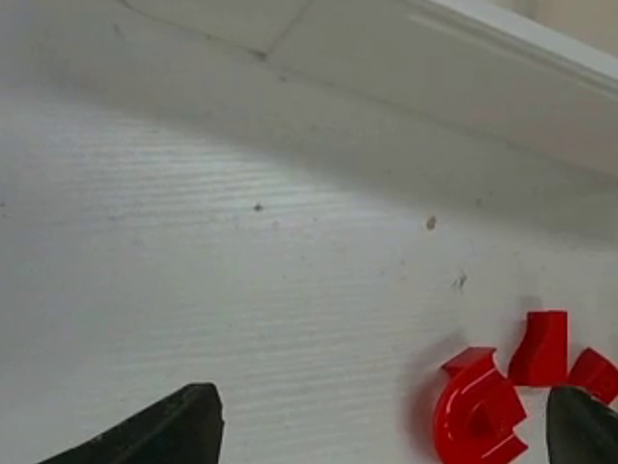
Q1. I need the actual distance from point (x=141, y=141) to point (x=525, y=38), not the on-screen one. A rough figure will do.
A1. 13 centimetres

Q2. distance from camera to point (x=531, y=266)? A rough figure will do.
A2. 32 centimetres

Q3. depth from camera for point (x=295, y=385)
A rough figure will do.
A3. 28 centimetres

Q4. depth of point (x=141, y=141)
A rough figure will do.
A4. 27 centimetres

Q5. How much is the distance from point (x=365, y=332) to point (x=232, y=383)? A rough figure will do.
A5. 5 centimetres

